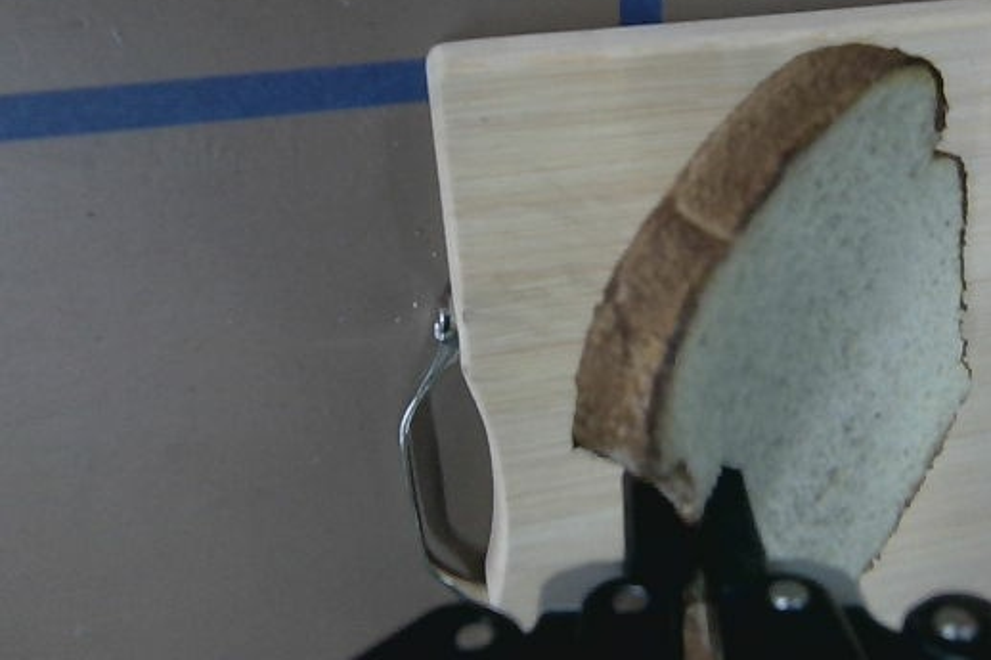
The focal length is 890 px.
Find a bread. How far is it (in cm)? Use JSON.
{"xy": [775, 333], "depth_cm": 14.7}
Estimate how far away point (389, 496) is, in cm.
24.6
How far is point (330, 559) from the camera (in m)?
0.25
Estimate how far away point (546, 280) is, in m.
0.21
